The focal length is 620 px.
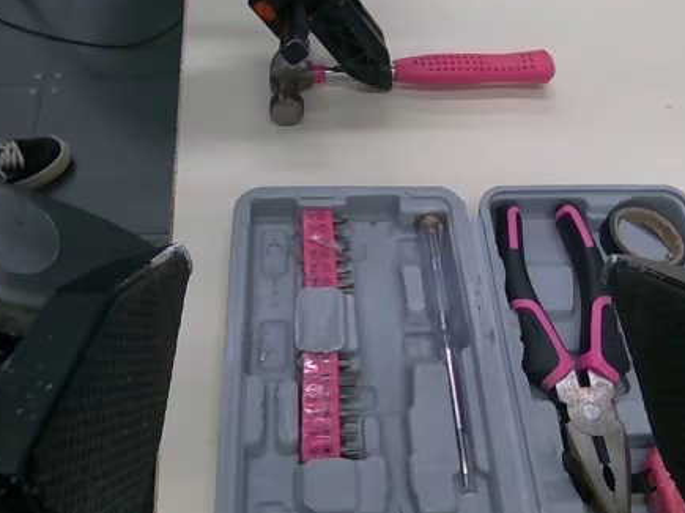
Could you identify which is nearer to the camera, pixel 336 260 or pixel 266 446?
pixel 266 446

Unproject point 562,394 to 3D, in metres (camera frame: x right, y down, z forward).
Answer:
(0.097, 0.061, 0.272)

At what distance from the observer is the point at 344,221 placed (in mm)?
319

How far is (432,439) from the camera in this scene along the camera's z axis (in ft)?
0.852

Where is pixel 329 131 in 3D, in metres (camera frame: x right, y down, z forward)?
(-0.008, -0.075, 0.366)

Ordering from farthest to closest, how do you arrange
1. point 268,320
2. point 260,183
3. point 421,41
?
1. point 421,41
2. point 260,183
3. point 268,320

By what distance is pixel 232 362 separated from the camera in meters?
0.269

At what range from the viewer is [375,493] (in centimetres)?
24.8

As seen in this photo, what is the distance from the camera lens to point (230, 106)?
0.373 metres

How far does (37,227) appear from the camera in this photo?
398mm

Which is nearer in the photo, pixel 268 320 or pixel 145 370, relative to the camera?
pixel 145 370

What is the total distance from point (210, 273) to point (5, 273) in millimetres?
149

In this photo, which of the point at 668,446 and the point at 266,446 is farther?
the point at 266,446

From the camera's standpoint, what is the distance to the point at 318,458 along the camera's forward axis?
25.3 centimetres

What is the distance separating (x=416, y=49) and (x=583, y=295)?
203 mm

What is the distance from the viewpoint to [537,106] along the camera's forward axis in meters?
0.385

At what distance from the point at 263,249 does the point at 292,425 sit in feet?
0.316

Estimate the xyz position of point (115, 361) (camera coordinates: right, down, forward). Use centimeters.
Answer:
(-2.6, 1.2, 7.2)

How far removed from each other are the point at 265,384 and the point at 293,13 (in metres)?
0.199

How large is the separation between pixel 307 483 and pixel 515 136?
9.33 inches

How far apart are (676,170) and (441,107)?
147mm

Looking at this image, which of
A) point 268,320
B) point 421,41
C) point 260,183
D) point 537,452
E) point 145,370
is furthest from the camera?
point 421,41

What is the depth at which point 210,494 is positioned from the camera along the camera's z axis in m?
0.263
